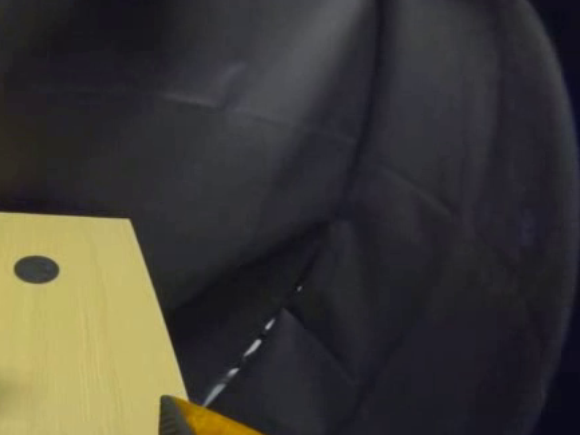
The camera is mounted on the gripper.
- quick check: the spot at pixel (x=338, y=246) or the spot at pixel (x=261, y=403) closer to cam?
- The spot at pixel (x=338, y=246)
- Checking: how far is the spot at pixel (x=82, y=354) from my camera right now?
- 34.6 centimetres
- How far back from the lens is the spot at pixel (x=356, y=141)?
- 74.1 centimetres
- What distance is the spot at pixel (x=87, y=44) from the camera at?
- 44.6 centimetres
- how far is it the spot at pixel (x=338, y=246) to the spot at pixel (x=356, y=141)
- 21.7 centimetres
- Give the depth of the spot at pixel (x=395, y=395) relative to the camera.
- 70.4 centimetres
